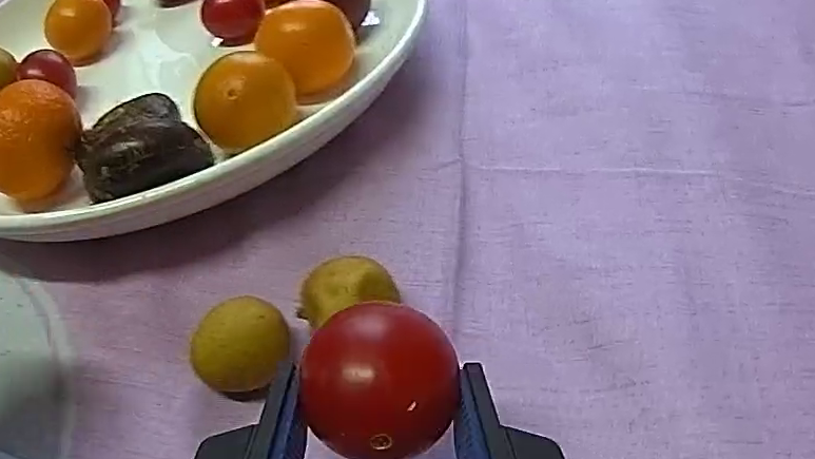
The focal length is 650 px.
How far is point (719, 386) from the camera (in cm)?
14.7
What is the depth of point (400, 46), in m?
0.227
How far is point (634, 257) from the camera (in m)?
0.182
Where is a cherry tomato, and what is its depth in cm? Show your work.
Location: (381, 382)
Opposite edges: (299, 382), (459, 382)
Size in pixels = 459 - 299 = 160 px
Real size ~ 2.8 cm
Depth = focal length * real size / size in pixels = 650 * 2.8 / 160 = 11.4 cm
